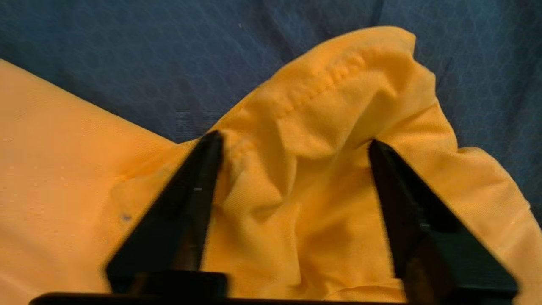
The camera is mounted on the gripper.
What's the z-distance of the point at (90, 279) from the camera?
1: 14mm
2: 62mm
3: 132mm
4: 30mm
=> 3
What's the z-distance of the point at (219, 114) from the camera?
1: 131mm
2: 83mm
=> 1
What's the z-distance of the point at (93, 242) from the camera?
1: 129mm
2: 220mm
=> 1
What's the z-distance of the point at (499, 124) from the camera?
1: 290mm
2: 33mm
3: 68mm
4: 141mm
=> 4
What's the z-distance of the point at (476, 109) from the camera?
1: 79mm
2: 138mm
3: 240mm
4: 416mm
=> 2
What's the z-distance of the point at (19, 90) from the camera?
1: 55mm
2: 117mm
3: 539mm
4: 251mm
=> 2
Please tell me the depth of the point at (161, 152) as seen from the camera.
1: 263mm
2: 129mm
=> 2
